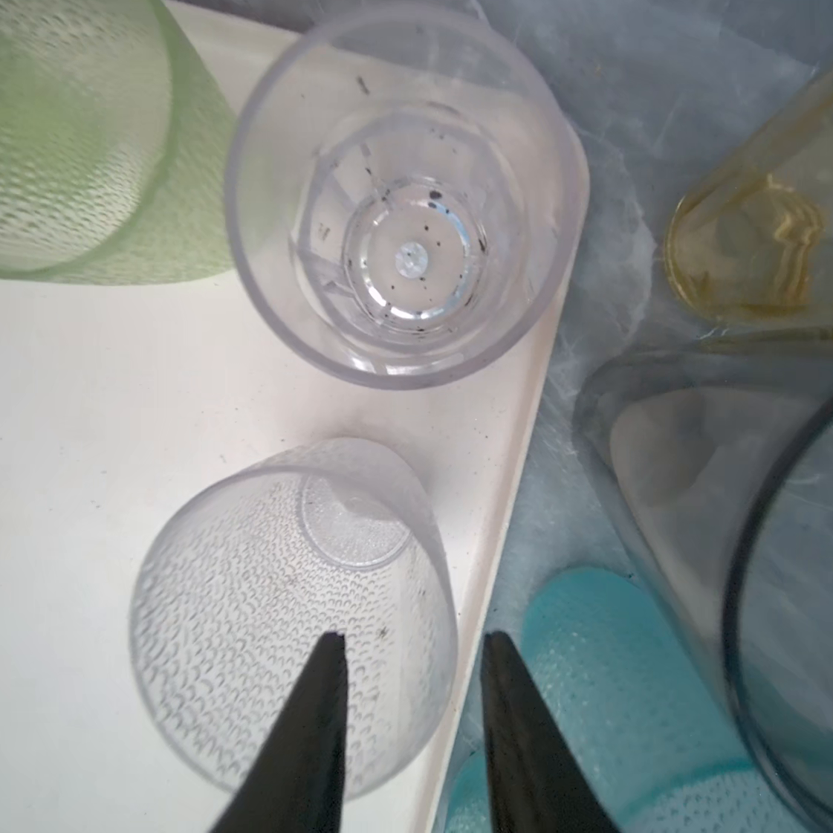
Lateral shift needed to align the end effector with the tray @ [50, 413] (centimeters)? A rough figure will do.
Best guess: 16 centimeters to the left.
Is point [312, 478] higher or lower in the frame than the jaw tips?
In the frame, point [312, 478] appears higher than the jaw tips.
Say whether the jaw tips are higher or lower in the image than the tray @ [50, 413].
The jaw tips are lower in the image.
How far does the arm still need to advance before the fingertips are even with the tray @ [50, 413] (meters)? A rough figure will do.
About 0.12 meters.
